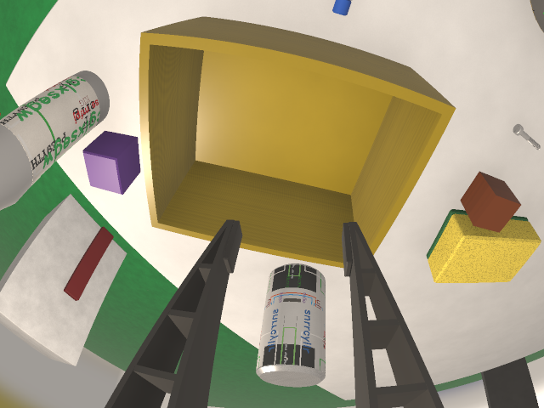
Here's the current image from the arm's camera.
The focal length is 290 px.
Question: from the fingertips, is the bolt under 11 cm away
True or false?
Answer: False

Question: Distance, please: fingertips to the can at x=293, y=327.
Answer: 16.3 cm from the fingertips.

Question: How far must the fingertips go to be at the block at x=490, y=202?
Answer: 17.7 cm.

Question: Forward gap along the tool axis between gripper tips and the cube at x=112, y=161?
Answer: The cube at x=112, y=161: 7.5 cm.

